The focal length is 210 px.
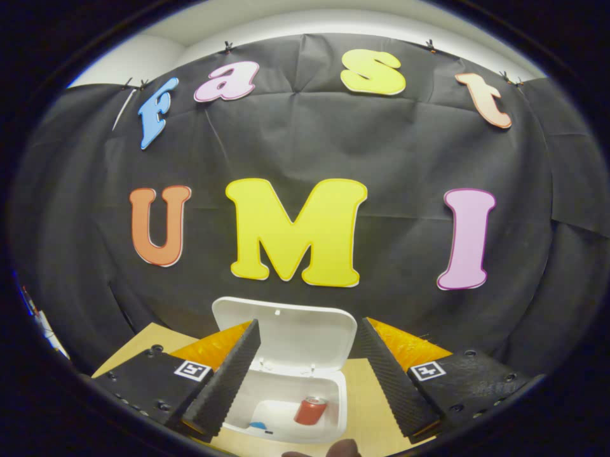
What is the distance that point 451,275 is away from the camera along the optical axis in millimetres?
401

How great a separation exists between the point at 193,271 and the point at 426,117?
32.38 inches

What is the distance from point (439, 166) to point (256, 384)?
669 millimetres

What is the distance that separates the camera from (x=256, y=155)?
0.48m

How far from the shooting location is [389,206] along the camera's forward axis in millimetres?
442

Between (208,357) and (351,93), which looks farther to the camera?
(351,93)

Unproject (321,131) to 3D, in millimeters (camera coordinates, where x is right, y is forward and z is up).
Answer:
(40, 452, 274)

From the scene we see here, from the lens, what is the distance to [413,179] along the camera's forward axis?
1.396 feet

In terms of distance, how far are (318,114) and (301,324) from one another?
0.52 meters

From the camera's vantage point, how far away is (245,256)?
1.657ft

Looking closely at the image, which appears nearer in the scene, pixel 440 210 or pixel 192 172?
pixel 440 210

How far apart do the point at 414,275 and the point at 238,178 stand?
525 mm

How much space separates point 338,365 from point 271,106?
2.202 ft

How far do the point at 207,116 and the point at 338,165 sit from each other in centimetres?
45.1

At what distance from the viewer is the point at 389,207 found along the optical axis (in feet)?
1.45

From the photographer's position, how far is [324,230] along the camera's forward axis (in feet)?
1.54

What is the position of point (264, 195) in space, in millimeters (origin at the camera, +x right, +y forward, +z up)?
(-98, 483, 91)

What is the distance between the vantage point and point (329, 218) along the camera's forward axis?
465mm

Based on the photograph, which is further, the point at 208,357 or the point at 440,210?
the point at 440,210

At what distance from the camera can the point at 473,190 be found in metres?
0.37

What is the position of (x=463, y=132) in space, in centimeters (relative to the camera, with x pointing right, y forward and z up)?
(42.3, 35.8, 30.3)

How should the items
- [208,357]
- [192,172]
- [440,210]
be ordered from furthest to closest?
[192,172] > [440,210] > [208,357]

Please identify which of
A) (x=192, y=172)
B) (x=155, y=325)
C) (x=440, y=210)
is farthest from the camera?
(x=155, y=325)
